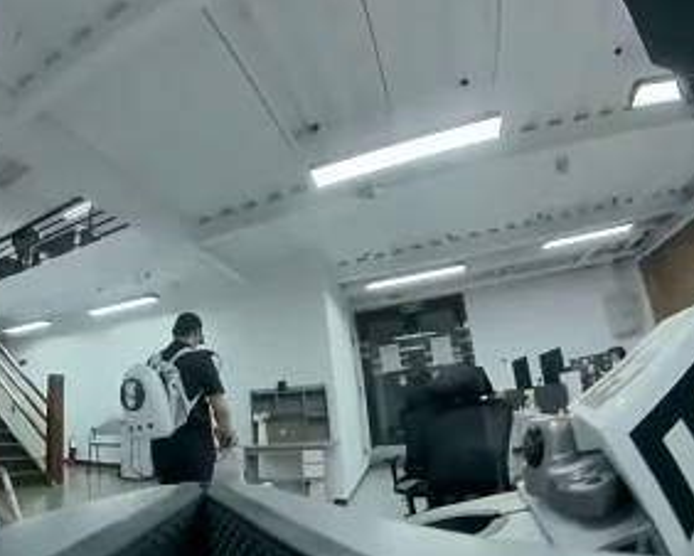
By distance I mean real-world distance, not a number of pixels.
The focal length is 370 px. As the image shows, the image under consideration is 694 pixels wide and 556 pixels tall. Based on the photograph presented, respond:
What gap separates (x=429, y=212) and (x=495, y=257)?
1.941 metres

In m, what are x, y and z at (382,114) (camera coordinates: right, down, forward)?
(0.280, -1.090, 2.526)

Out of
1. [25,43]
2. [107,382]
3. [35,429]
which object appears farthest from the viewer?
[107,382]

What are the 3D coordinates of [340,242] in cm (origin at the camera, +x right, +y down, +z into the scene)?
(-6.2, -41.0, 439.3)

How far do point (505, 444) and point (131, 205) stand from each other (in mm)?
2886

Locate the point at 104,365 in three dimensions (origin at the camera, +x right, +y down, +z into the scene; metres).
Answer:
(-3.129, 1.172, 4.072)

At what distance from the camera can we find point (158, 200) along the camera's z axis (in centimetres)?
279.7

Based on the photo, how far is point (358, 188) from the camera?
118.04 inches

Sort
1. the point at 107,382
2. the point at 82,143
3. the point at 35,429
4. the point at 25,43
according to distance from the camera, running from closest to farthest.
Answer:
the point at 25,43
the point at 82,143
the point at 35,429
the point at 107,382

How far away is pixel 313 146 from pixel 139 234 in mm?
1974

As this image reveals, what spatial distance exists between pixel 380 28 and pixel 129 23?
4.185ft

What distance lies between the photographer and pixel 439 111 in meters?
2.623

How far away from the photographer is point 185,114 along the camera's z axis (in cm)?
207.3

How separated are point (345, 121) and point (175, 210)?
1.626m

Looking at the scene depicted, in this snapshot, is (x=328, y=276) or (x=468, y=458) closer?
(x=468, y=458)

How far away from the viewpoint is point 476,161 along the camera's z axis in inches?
122.27

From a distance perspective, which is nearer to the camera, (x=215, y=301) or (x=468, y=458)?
(x=468, y=458)

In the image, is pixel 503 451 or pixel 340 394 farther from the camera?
pixel 340 394

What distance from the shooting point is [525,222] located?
4.814m

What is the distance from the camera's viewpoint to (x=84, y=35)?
1.349 m

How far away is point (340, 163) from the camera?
7.496ft

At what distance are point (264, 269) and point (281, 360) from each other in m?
1.132

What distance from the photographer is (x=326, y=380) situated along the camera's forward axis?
12.895 feet
